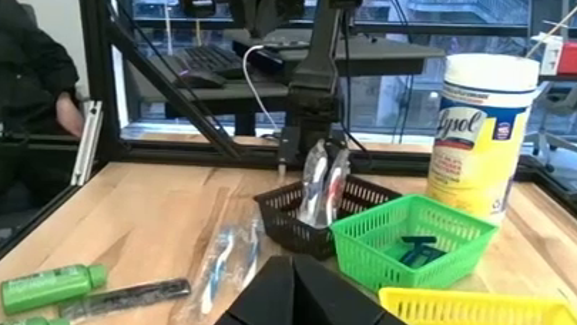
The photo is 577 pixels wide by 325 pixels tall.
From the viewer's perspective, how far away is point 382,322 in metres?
0.070

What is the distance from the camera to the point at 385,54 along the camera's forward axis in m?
1.277

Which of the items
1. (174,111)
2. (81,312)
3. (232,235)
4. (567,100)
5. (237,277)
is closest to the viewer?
(81,312)

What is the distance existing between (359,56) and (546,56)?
145.1cm

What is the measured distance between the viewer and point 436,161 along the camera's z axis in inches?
25.55

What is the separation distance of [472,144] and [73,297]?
19.72 inches

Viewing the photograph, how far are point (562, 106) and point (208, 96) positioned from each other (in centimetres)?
317.3

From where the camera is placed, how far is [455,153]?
0.618 m

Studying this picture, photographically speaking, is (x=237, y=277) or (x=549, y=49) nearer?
(x=237, y=277)

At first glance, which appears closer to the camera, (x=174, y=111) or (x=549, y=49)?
(x=174, y=111)

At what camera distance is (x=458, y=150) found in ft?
2.021

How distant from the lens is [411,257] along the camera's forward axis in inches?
21.19

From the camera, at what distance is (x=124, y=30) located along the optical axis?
77.0cm

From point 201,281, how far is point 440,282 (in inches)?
9.72

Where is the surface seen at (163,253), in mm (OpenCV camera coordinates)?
(-151, 108, 538)

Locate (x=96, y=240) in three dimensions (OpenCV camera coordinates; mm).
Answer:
(-243, 98, 559)

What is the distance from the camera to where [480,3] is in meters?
3.545
